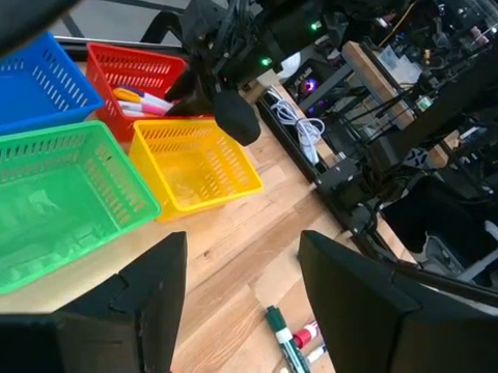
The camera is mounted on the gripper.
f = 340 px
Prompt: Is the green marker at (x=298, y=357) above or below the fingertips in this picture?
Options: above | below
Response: below

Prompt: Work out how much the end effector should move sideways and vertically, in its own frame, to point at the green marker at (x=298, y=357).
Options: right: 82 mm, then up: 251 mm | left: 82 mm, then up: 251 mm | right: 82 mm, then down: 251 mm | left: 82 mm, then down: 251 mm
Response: right: 82 mm, then down: 251 mm

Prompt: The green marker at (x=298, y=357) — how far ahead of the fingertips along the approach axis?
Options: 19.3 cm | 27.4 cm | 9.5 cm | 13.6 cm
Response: 19.3 cm

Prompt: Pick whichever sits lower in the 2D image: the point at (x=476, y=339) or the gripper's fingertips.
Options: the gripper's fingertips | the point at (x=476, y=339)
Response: the point at (x=476, y=339)

